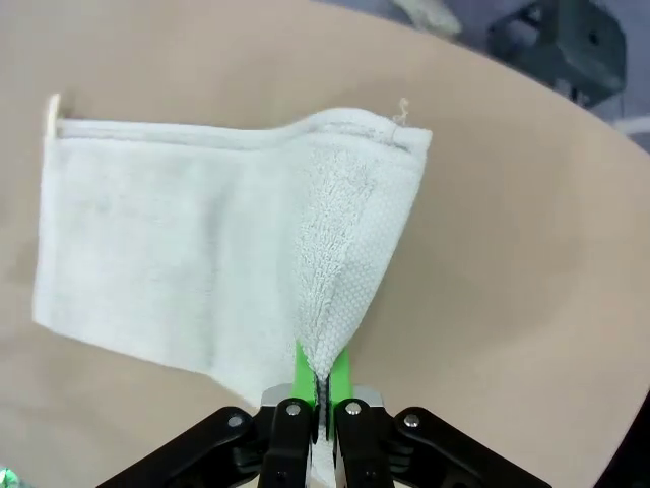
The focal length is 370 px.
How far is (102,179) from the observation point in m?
0.247

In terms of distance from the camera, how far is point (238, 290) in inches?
10.28

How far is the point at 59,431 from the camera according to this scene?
11.47 inches

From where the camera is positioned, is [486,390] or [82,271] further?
[486,390]

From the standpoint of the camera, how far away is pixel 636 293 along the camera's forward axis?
27.6cm

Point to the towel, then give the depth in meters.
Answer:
[202,255], 0.260 meters

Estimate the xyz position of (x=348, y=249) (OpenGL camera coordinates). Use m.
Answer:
(0.007, 0.001, -0.122)

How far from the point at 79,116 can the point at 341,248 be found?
0.260 metres

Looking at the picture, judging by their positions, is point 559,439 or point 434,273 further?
point 559,439

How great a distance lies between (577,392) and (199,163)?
0.406 m

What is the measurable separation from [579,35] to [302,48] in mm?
860

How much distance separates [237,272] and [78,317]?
0.521 ft

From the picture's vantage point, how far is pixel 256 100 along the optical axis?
0.241 meters

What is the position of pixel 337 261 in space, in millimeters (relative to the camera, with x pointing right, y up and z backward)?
(4, -3, -123)

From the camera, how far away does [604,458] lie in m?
0.318

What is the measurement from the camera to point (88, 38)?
0.225 m

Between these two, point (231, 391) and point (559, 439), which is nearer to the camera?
point (231, 391)

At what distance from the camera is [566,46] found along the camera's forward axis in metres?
0.649
